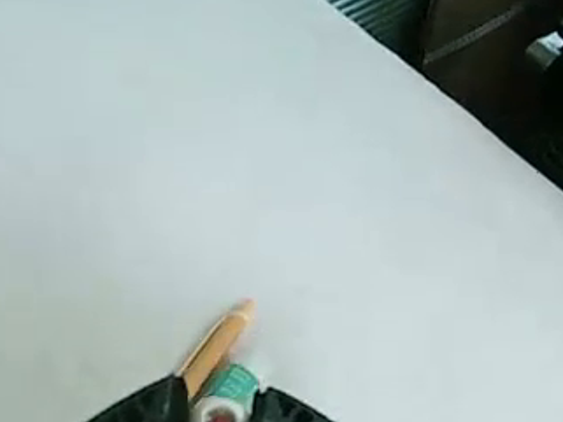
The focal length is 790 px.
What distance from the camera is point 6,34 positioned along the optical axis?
0.519 metres

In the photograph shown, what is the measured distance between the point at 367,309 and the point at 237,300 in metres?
0.073

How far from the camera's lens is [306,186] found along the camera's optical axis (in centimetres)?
48.8

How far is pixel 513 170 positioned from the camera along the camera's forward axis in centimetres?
52.9

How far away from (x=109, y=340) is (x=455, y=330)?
0.191 meters

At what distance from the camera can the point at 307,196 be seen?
0.483 metres

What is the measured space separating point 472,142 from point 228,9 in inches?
7.67

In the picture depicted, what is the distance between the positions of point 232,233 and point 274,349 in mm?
77

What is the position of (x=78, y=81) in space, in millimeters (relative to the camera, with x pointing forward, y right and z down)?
(506, -129, -82)

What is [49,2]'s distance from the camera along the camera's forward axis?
54.6cm

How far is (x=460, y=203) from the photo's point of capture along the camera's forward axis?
503mm

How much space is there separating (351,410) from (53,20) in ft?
1.071

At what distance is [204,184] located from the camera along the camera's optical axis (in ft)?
1.553

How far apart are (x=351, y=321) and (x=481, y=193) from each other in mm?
137

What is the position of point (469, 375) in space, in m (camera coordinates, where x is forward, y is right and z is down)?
(0.427, 0.102, 0.089)

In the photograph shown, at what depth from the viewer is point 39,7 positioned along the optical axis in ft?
1.775

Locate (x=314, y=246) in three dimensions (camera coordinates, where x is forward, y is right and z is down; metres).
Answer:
(0.461, 0.019, 0.020)

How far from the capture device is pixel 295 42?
56.7cm
